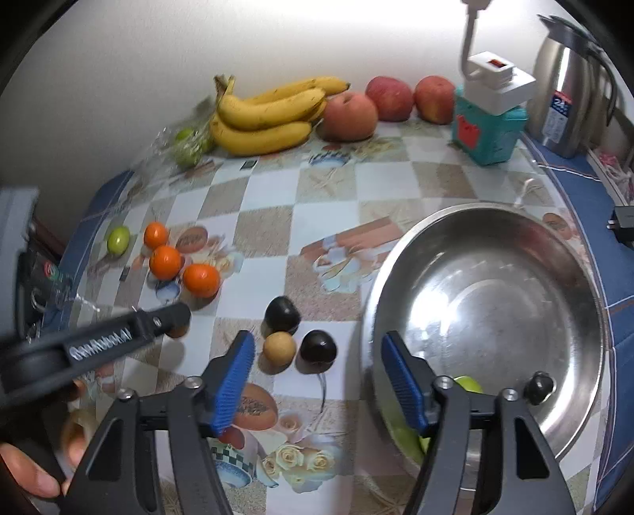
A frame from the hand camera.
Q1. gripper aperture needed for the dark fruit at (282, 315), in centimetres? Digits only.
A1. 2.8

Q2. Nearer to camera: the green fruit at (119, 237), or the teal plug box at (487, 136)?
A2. teal plug box

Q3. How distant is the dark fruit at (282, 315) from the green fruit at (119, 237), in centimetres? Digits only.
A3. 30.6

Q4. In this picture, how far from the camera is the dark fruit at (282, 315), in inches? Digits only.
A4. 7.0

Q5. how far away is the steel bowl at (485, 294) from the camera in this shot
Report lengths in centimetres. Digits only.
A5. 16.8

